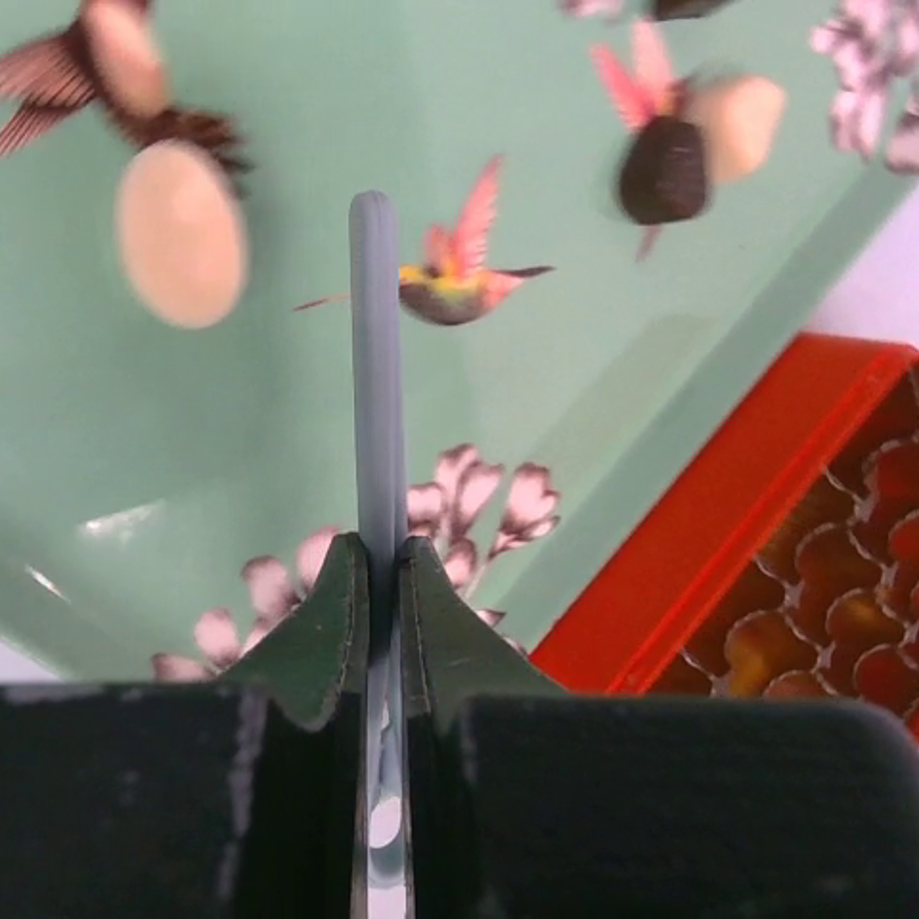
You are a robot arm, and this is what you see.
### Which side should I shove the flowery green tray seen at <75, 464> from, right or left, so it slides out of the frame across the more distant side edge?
left

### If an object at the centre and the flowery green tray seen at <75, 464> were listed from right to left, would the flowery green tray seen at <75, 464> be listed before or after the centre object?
after

